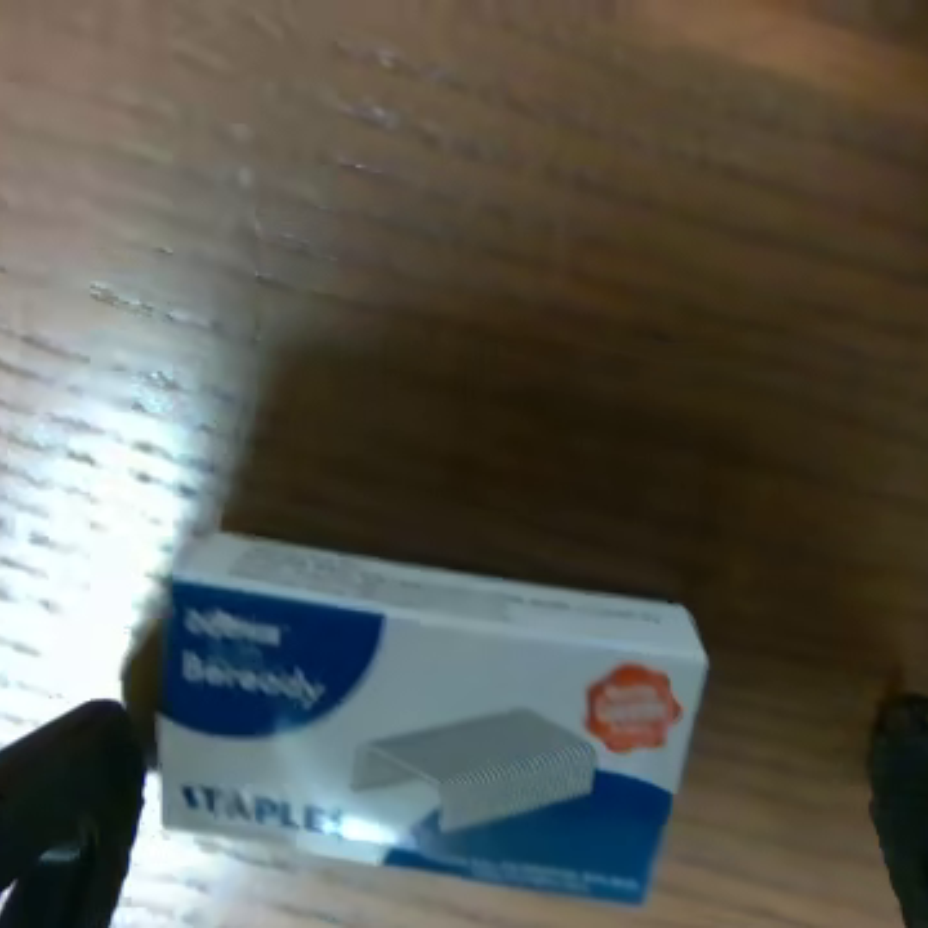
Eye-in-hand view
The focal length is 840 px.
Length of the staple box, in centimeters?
5.0
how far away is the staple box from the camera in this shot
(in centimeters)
7.9
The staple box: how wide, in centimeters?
3.0
